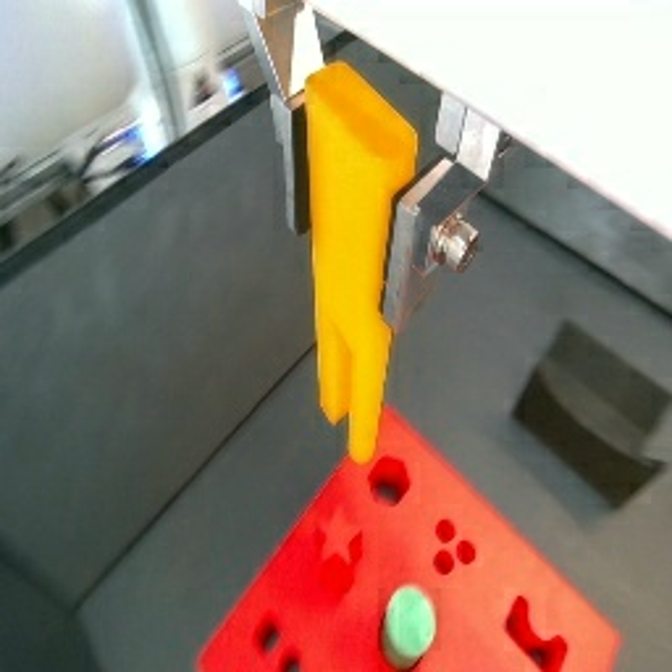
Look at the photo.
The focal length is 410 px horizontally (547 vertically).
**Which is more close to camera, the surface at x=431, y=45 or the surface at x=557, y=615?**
The surface at x=431, y=45.

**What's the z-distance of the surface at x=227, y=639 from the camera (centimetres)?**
31.7 centimeters.

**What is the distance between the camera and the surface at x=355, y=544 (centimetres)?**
31.5 centimeters.

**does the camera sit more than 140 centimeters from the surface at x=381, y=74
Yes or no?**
No.

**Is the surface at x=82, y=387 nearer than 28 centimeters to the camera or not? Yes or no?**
No.

